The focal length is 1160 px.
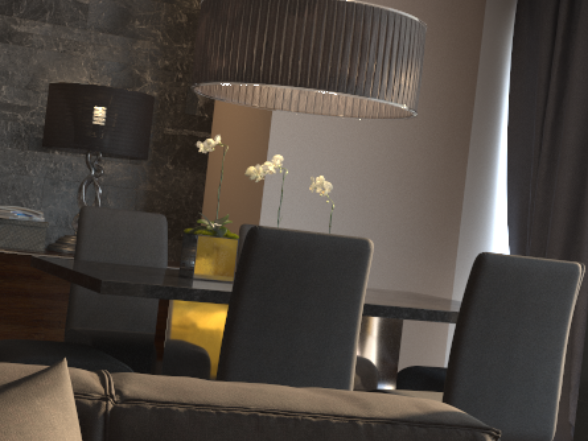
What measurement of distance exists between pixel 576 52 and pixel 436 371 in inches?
110

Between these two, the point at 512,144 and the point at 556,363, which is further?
the point at 512,144

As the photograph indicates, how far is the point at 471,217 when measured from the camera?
6997 millimetres

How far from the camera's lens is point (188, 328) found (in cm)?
389

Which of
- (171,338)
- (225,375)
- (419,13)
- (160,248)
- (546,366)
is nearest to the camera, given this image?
(225,375)

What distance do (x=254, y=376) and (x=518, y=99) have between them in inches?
173

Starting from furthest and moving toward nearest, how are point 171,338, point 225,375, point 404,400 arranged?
1. point 171,338
2. point 225,375
3. point 404,400

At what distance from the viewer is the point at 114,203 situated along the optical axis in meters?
6.99

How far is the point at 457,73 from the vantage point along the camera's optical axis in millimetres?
6900

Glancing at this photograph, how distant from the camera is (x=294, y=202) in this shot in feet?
21.1

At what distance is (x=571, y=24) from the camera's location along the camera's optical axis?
6676 millimetres

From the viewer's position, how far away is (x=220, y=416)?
195 cm

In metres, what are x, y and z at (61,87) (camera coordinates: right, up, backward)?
(-1.27, 0.72, -6.38)

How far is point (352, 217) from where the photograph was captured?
21.7 ft

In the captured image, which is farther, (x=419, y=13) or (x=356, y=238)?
(x=419, y=13)

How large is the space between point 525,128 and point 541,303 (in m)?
3.77

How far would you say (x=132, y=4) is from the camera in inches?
275

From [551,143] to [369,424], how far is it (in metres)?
4.91

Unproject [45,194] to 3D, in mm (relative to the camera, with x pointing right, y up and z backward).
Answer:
(-1452, 150, -6826)

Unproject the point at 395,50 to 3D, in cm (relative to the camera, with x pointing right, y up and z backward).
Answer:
(34, 56, -382)

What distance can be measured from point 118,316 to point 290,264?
6.05ft

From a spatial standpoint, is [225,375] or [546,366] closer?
[225,375]

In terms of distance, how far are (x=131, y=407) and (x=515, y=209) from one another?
5347mm
